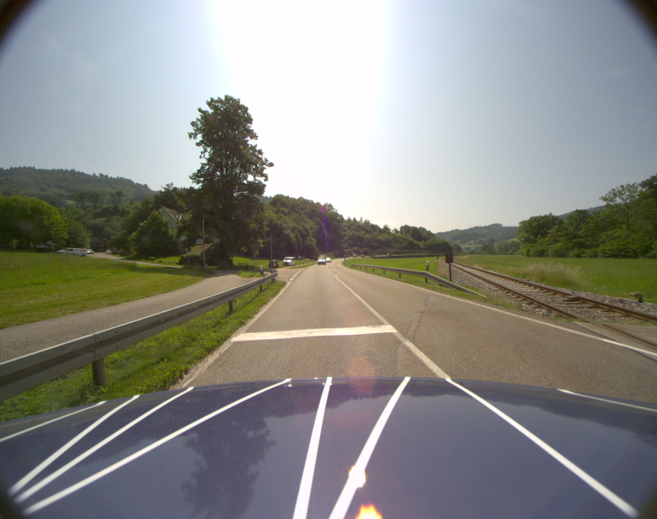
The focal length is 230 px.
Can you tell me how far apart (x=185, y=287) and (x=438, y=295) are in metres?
13.2

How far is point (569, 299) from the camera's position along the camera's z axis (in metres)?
8.46

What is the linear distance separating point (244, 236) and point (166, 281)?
21.1 m

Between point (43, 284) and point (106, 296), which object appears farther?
point (43, 284)

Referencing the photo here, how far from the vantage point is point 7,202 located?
150 ft

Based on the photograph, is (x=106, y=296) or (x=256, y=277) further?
(x=256, y=277)

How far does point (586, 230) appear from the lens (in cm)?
6056

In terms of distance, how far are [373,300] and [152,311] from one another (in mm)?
7330

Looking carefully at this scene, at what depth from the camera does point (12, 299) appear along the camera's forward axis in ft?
24.7

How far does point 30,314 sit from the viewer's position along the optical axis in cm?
619

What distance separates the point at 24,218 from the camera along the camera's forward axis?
152 feet

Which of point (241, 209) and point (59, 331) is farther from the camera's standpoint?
point (241, 209)

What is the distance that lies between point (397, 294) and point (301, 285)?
686cm

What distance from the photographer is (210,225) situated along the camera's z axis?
3624cm

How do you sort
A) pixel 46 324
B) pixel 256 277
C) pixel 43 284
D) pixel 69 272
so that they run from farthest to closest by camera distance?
pixel 256 277
pixel 69 272
pixel 43 284
pixel 46 324

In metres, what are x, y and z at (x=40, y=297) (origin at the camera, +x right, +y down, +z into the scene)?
(-10.24, 1.24, 8.17)

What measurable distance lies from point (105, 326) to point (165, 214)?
70.4 m

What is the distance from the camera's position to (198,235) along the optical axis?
115 feet

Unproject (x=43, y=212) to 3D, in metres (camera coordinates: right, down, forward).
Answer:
(-62.28, -10.70, 50.16)

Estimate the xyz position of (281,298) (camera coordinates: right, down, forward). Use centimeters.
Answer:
(-210, 160, 1002)

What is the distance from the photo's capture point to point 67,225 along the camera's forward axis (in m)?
53.2

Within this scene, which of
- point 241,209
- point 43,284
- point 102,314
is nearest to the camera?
point 102,314

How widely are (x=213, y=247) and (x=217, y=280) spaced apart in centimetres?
2411
